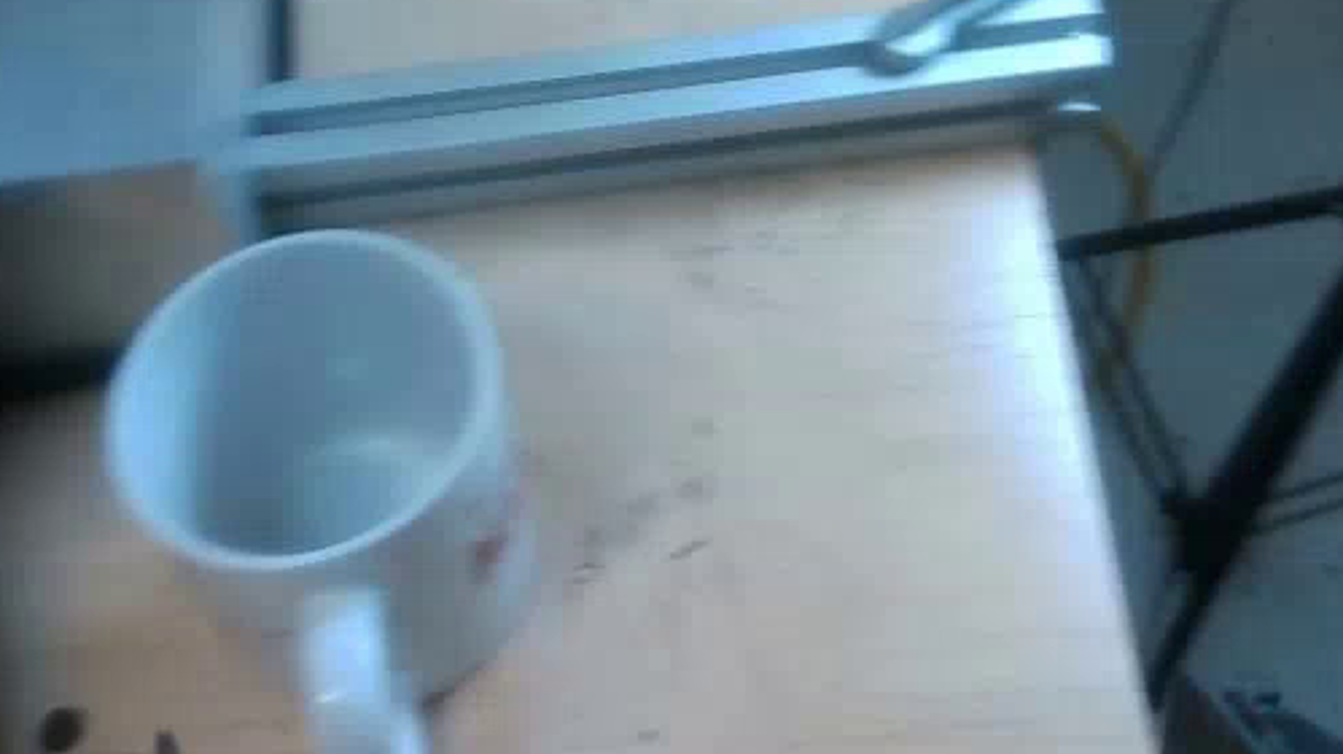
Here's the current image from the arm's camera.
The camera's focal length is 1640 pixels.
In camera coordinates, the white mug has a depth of 415 mm.
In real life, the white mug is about 119 mm long.
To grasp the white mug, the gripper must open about 72 mm.
